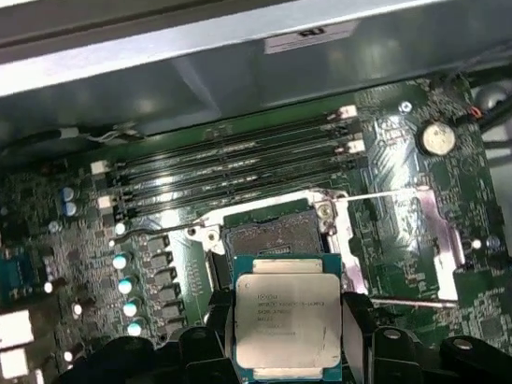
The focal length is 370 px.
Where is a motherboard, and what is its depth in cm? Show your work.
Location: (124, 234)
Opposite edges: (0, 298), (499, 210)
Span in the image = sqrt((499 - 0)^2 + (298 - 210)^2) = 507 px
Actual span: about 30.4 cm
Depth = focal length * actual span / span in the image = 370 * 30.4 / 507 = 22.2 cm
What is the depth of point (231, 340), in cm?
14.1
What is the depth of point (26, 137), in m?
0.173
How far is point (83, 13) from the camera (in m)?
0.080
